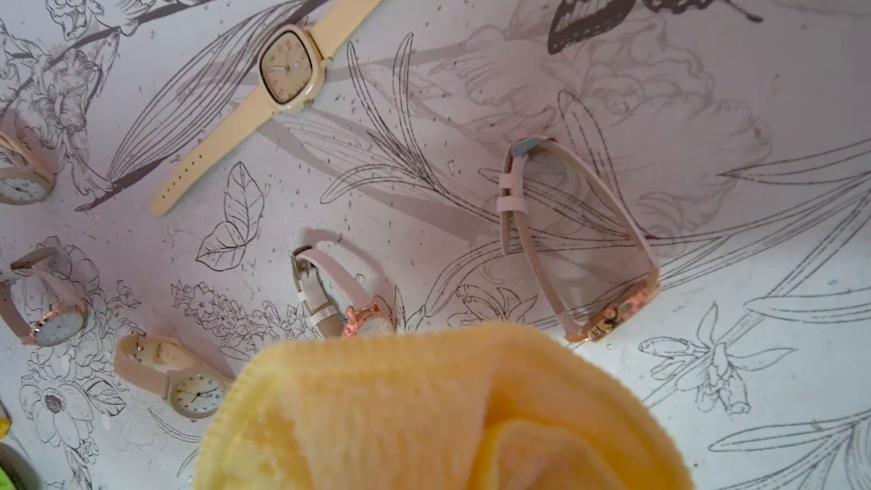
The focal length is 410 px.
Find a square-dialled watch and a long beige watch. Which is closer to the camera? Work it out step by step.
Square-dialled watch: at (62, 321), depth ≈ 28.9 cm
Long beige watch: at (164, 377), depth ≈ 23.6 cm
Comparison: 23.6 < 28.9
Closer: long beige watch
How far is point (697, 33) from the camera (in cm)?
14.4
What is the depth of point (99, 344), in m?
0.301
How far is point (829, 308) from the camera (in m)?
0.140
